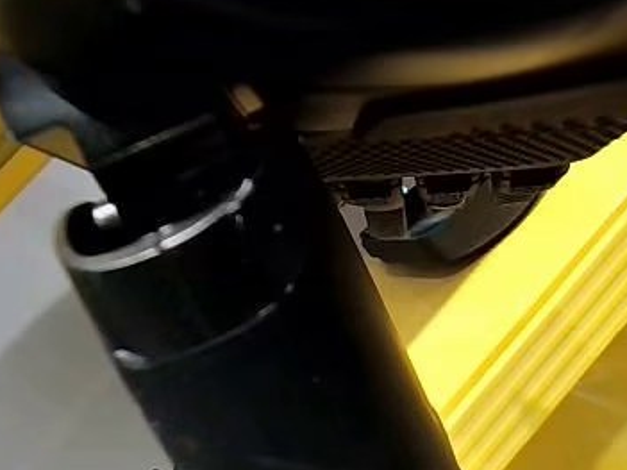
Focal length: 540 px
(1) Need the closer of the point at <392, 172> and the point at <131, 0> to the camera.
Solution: point at <131, 0>
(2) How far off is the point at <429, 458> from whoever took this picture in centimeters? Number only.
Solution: 6.2
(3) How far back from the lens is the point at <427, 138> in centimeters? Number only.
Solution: 6.8
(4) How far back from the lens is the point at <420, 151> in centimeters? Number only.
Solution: 7.2
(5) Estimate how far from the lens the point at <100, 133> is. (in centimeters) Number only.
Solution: 6.0
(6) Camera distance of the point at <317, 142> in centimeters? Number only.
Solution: 6.7
